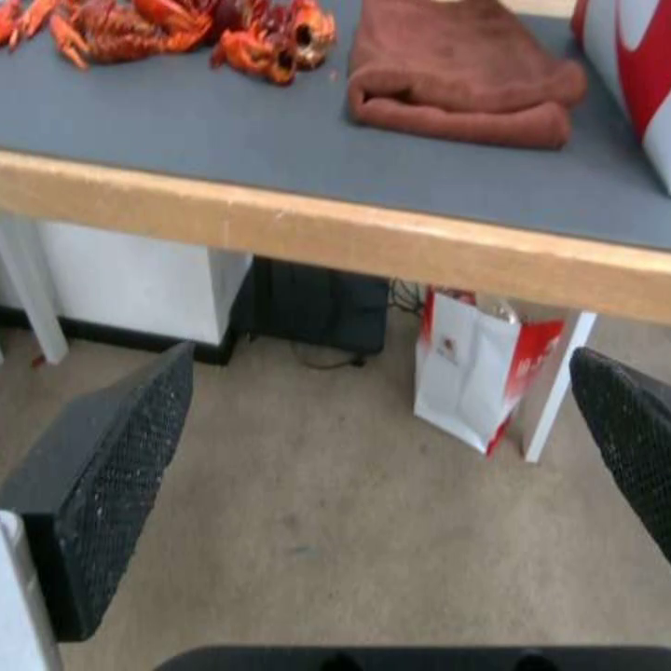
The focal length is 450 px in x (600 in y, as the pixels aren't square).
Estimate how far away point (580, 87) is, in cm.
28.9
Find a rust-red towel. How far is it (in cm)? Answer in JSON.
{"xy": [454, 71], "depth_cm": 30.9}
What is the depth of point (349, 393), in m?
1.207
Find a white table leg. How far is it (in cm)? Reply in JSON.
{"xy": [547, 392], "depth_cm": 100.3}
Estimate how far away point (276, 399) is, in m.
1.194
